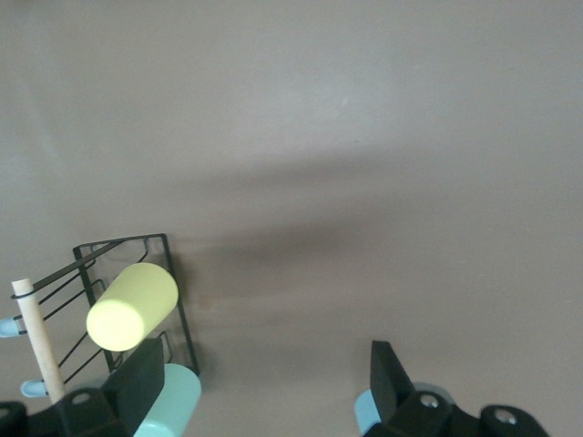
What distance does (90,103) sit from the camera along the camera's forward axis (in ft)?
1.461

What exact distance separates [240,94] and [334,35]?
0.435 ft

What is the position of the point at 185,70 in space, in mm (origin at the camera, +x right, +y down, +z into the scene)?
(-133, -184, 431)

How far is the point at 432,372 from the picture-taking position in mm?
509

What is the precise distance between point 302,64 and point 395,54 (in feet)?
0.362

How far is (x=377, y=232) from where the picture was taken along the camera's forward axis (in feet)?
1.528

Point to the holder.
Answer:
(79, 256)

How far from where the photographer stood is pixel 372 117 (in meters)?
0.433

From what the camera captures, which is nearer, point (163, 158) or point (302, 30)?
point (302, 30)

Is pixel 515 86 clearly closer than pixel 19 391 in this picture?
Yes

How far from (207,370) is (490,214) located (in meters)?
0.456

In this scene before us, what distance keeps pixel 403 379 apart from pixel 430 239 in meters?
0.376

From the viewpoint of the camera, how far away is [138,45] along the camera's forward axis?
42.7 centimetres

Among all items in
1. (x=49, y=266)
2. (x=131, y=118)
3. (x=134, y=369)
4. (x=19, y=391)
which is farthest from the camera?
(x=19, y=391)

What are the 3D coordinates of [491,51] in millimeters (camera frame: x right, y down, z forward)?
(231, -197, 409)

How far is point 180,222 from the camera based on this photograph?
1.563 feet

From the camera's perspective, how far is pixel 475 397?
20.28 inches

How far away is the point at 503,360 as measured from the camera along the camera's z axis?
0.499 metres
